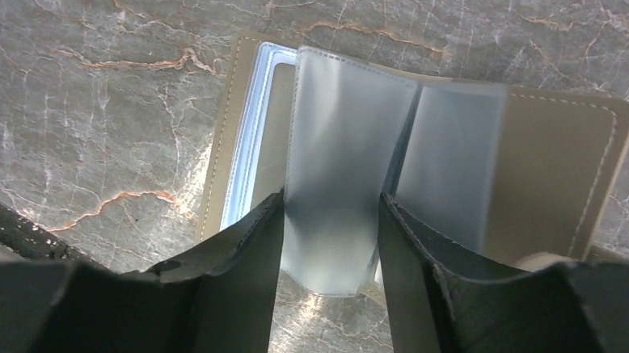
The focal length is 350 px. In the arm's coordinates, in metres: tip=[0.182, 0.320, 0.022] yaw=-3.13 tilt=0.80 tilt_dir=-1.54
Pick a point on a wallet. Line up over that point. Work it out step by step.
Wallet: pixel (564, 135)
Spot straight below the gripper: (330, 200)
Offset right in the image: about 0.099 m
Offset up in the image: about 0.027 m
Image right, in the arm's axes = (cos(yaw), sin(yaw)) = (cos(-3.13), sin(-3.13)) = (-1.000, -0.012)
Image up, in the arm's axes = (-sin(yaw), cos(yaw)) = (0.012, -1.000)
Move = offset right * image right + offset up * image up = 0.099 * (-1.000, -0.012) + 0.027 * (0.012, -1.000) = (-0.099, -0.028) m
Target = tip + move = (0.182, 0.320) + (-0.099, -0.028) = (0.083, 0.292) m
Length of the move = sqrt((-0.099)^2 + (-0.028)^2) = 0.103 m
Lined up already (within 0.02 m)? 0.103 >= 0.02, so no
